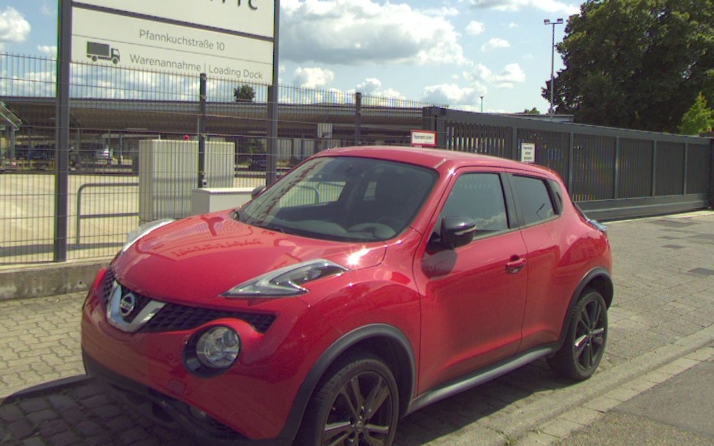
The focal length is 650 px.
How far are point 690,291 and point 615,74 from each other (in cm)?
3500

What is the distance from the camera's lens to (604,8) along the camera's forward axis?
40.5 m

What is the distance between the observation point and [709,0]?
42.0 metres

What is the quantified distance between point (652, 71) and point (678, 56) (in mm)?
2537

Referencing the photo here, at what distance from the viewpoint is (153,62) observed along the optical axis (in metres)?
7.62

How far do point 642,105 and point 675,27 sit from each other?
4751 millimetres

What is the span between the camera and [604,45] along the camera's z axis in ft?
133

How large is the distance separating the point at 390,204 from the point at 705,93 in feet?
135

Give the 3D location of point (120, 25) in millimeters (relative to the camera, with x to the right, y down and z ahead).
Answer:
(-2817, -2255, 7292)

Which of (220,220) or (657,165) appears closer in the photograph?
(220,220)

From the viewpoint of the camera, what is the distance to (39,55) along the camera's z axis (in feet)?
17.9

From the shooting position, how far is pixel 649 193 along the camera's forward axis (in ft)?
57.3

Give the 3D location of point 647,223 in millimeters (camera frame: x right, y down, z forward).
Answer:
(6310, -44, 15369)

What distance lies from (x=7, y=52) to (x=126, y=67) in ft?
3.91

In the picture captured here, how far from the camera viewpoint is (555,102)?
39816 millimetres

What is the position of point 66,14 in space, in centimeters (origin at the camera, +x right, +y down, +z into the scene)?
(-324, -223, 675)

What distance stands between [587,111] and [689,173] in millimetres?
23512

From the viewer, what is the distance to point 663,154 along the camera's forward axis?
18.0m

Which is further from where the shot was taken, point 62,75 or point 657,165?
point 657,165

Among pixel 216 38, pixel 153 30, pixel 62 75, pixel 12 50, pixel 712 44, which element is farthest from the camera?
pixel 712 44

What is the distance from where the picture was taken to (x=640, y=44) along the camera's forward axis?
132 feet

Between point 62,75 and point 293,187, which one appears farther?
point 62,75

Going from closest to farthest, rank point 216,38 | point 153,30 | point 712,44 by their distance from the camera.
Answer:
point 153,30, point 216,38, point 712,44
